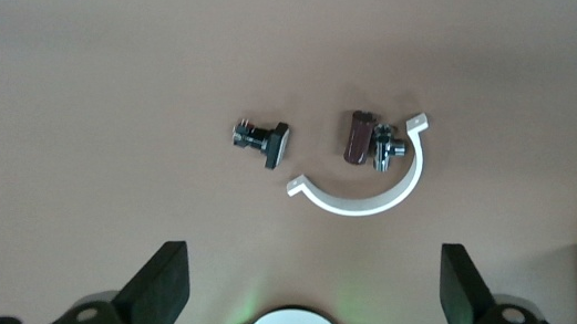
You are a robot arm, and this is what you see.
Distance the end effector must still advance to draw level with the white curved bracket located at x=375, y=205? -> 39.2 centimeters
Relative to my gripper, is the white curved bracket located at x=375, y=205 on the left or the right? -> right
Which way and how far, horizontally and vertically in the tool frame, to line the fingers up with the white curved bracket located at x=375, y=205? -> 5.5 centimeters right; 10.4 centimeters down
